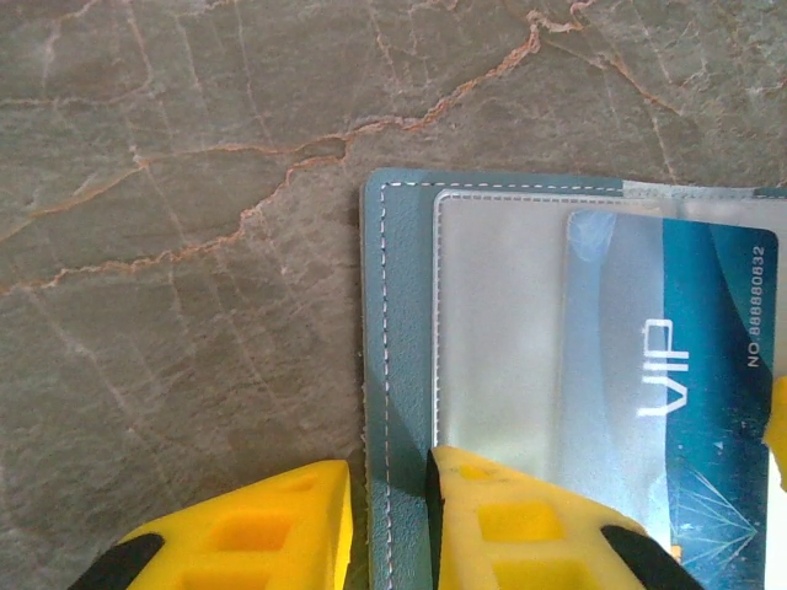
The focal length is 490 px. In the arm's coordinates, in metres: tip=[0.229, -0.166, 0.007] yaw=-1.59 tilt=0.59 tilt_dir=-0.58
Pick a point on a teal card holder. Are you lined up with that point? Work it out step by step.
Teal card holder: at (406, 307)
Spot straight below the gripper: (393, 474)
Error right in the image ≈ 0.002 m
Error up in the image ≈ 0.033 m
Image right, in the arm's axes = (cos(yaw), sin(yaw)) = (cos(-1.59), sin(-1.59)) = (-0.019, -1.000)
Image up, in the arm's axes = (-sin(yaw), cos(yaw)) = (1.000, -0.019)
Move = error right × image right + error up × image up = 0.002 × (-0.019, -1.000) + 0.033 × (1.000, -0.019) = (0.033, -0.003) m
Target = tip + move = (0.229, -0.166) + (0.033, -0.003) = (0.262, -0.169) m
Length of the move = √(0.033² + (-0.003)²) = 0.033 m
Lined up (within 0.02 m)? 0.033 ≥ 0.02, so no
